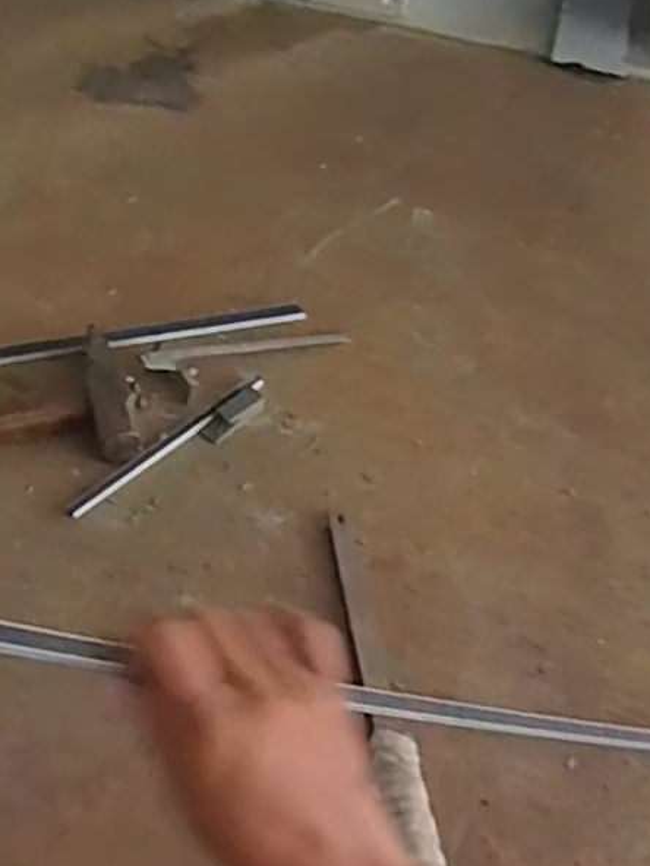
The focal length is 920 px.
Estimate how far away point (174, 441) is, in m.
0.69
